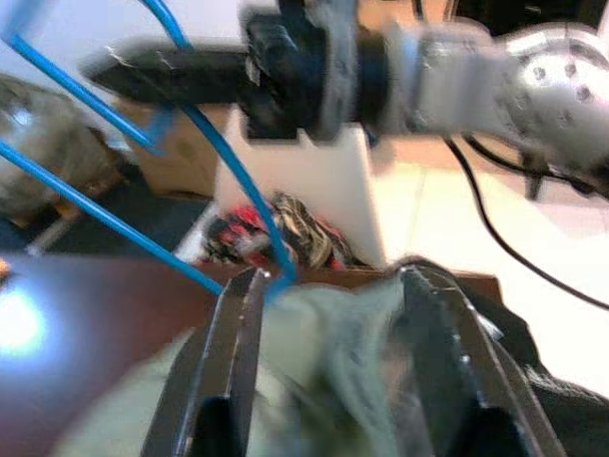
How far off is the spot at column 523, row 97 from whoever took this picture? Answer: Roughly 0.203 metres from the viewpoint.
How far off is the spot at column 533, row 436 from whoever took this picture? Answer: Roughly 0.061 metres from the viewpoint.
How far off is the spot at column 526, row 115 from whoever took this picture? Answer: Roughly 0.206 metres from the viewpoint.
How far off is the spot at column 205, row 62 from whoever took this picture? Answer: Roughly 0.196 metres from the viewpoint.
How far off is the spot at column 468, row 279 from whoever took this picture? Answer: Roughly 0.368 metres from the viewpoint.
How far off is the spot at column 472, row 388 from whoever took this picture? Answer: Roughly 0.068 metres from the viewpoint.
